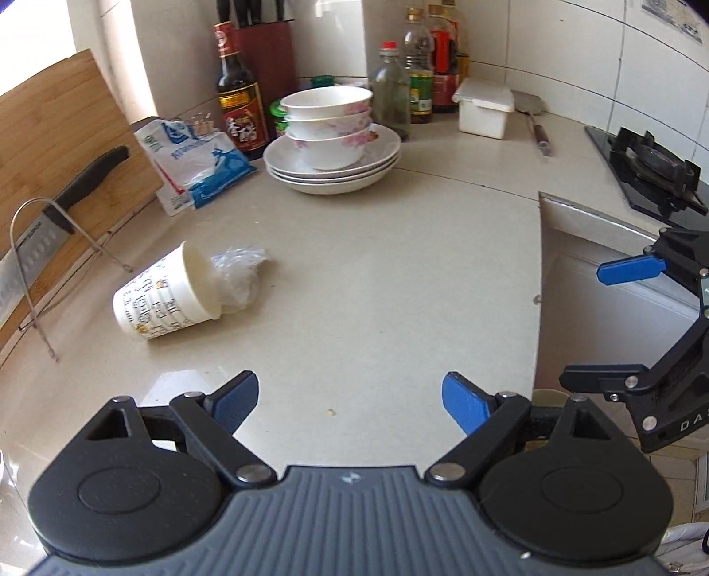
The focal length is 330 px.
I'm wondering how far the white lidded box at [485, 109] is from the point at [407, 232]. I need it in centimetres. Just the number.
Answer: 34.6
How far are the point at [524, 436] and the beige counter at [377, 266] from each other, in centimetres? Just the number.
Answer: 23.6
Can you tell me which is farther away, the point at [118, 248] or the point at [457, 380]?
Answer: point at [118, 248]
Point to a blue-white bag, then give the depth in centimetres.
Answer: [200, 164], 39.4 cm
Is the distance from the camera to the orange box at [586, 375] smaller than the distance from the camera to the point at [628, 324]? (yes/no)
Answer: orange box not found
